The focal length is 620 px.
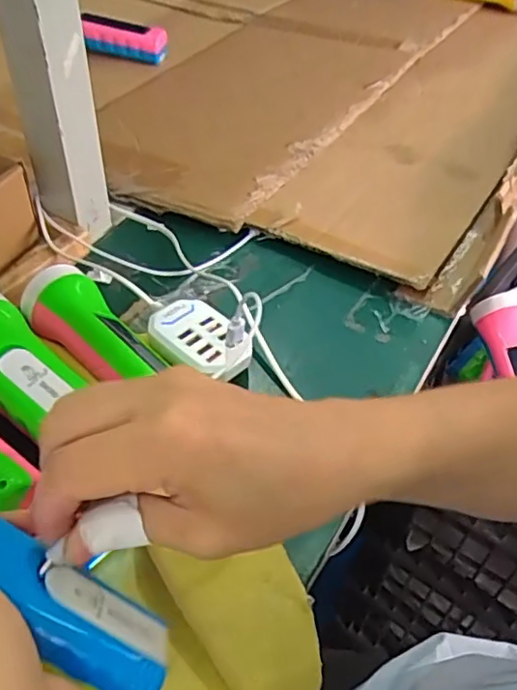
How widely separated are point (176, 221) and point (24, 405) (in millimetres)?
273

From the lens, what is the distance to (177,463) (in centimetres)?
19.5

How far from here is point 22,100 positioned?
0.462 metres

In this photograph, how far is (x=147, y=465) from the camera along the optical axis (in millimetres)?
194

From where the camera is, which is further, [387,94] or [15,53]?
[387,94]

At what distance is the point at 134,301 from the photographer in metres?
0.478

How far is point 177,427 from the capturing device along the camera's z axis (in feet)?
0.633

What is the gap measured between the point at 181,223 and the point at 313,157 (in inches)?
6.98

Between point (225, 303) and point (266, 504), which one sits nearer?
point (266, 504)

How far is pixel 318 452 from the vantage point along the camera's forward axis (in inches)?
8.51

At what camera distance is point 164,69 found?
0.801 meters

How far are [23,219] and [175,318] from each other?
0.161m

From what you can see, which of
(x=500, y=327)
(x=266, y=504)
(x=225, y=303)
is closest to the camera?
(x=266, y=504)

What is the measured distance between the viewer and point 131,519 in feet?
0.710

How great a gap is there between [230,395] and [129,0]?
959mm

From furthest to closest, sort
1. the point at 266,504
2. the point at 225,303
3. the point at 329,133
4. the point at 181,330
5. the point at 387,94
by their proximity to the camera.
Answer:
the point at 387,94
the point at 329,133
the point at 225,303
the point at 181,330
the point at 266,504

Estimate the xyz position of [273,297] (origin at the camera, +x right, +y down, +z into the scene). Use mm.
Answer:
(12, -38, 503)

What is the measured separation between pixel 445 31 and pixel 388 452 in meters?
0.850

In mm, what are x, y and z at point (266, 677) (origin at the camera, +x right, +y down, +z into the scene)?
(4, 158, 281)

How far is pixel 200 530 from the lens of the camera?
0.688 feet

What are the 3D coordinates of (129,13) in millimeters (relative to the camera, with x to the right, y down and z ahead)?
(-198, -506, 985)

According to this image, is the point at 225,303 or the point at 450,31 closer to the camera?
the point at 225,303

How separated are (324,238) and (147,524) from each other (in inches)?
14.57
